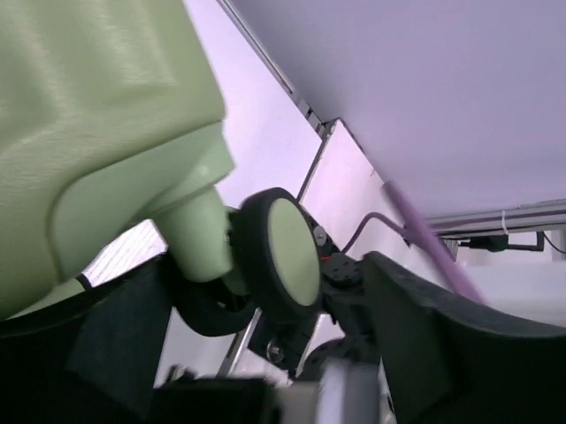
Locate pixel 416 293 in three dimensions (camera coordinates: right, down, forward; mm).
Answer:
(35, 21, 93)

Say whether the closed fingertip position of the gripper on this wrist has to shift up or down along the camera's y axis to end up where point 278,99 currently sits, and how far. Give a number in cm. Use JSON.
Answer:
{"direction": "up", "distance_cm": 18.1}

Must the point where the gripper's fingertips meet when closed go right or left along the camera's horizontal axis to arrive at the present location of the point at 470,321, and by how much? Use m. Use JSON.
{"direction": "right", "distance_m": 0.043}

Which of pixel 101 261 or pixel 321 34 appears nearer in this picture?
pixel 101 261

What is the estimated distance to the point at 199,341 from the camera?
35.9 centimetres

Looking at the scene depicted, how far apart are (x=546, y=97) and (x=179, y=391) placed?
0.533m

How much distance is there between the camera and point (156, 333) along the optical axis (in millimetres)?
123

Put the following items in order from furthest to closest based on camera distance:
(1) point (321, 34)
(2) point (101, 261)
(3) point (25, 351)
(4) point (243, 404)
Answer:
(1) point (321, 34)
(2) point (101, 261)
(4) point (243, 404)
(3) point (25, 351)

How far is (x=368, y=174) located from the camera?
0.642 m

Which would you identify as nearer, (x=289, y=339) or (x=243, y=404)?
(x=243, y=404)

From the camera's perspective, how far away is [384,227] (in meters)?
0.672

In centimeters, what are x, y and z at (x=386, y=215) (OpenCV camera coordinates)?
(19.7, -0.4, 68.0)

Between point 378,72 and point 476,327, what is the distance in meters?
0.502

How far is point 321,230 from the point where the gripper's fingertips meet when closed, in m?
0.366

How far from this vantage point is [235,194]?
41.2 centimetres

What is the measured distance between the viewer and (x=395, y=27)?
1.446 feet

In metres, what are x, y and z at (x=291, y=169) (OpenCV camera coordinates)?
(0.008, -0.068, 0.492)

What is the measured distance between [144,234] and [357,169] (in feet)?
1.324

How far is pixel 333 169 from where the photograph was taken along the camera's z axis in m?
0.558

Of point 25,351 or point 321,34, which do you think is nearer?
point 25,351

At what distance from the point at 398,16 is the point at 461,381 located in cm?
47.1

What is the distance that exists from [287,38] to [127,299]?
49.4 cm

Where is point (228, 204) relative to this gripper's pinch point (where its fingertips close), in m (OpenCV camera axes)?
(-0.060, -0.031, 0.253)

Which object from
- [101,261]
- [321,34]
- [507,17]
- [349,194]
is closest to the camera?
[101,261]

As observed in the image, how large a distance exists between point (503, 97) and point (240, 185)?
372 millimetres

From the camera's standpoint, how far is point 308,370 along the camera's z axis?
0.261 meters

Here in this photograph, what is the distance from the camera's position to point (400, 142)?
1.919 feet
